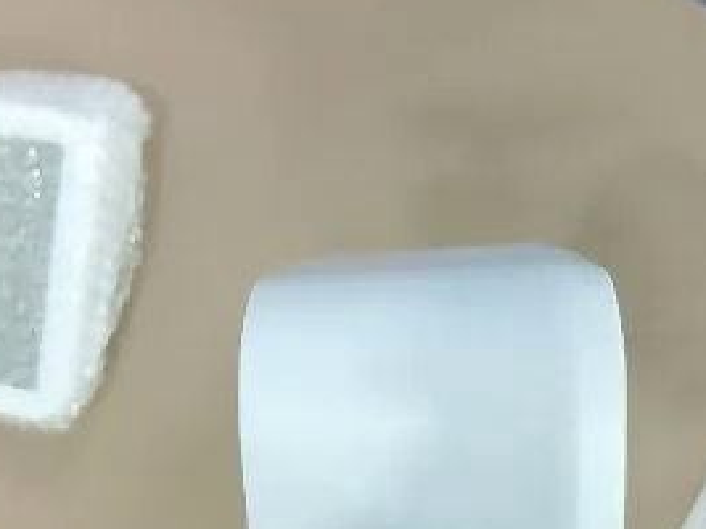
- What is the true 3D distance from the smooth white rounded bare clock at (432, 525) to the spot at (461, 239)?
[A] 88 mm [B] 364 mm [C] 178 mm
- [B]
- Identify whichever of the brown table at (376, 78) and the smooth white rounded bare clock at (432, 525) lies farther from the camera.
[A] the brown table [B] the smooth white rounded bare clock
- [A]
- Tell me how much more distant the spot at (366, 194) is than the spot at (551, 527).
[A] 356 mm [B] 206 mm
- [A]
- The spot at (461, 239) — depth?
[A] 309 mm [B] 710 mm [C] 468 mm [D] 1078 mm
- [C]
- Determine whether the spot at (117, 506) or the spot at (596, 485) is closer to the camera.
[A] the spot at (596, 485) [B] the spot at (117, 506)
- [A]
